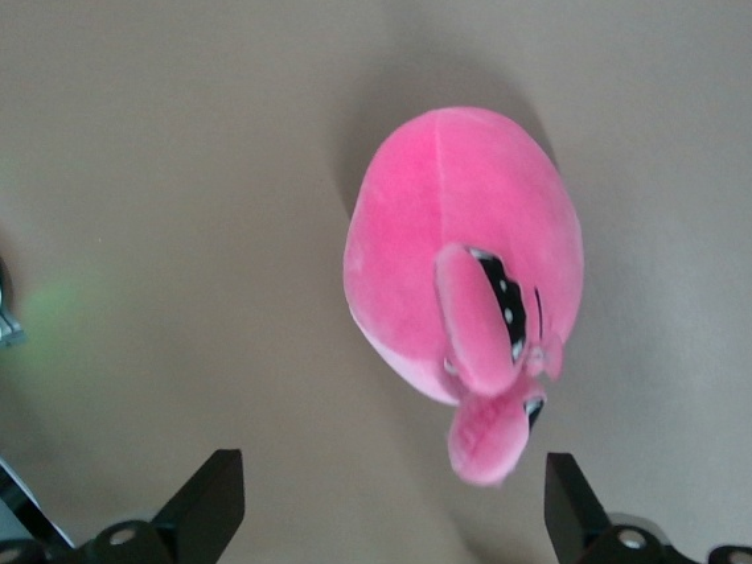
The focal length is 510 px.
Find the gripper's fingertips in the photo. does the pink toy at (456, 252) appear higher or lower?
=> higher
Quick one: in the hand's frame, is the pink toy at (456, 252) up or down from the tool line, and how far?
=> up by 7.4 cm
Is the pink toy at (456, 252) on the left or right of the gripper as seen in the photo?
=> right
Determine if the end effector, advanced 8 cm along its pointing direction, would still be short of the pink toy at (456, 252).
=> no
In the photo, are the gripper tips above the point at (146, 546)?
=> yes
